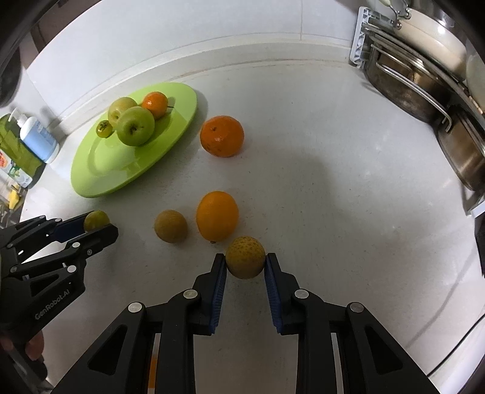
Q1. Teleop here, how wide is the speckled yellow-brown fruit at pixel (245, 256) so I can set the jaws?
A1. roughly 2.5 cm

Q2. Please compare the speckled yellow-brown fruit at pixel (245, 256) and the brownish round fruit at pixel (170, 226) and say which is nearer to the camera.
A2. the speckled yellow-brown fruit

Q3. At what distance from the camera does the mandarin at pixel (222, 135) appear?
A3. roughly 15.7 cm

